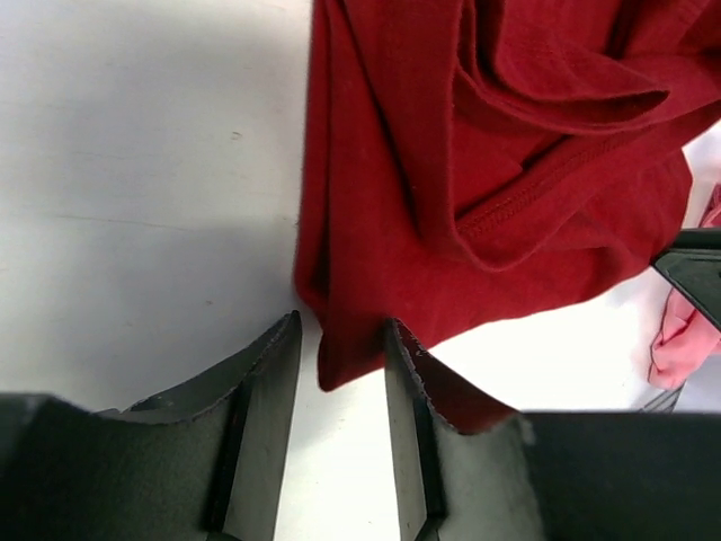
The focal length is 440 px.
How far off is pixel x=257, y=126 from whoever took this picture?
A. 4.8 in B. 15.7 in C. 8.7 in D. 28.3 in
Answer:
A
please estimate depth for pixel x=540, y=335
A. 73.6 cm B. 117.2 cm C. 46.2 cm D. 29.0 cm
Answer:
D
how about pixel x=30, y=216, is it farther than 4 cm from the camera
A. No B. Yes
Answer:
B
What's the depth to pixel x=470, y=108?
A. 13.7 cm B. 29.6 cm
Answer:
A
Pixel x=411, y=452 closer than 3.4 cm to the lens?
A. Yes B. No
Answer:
B
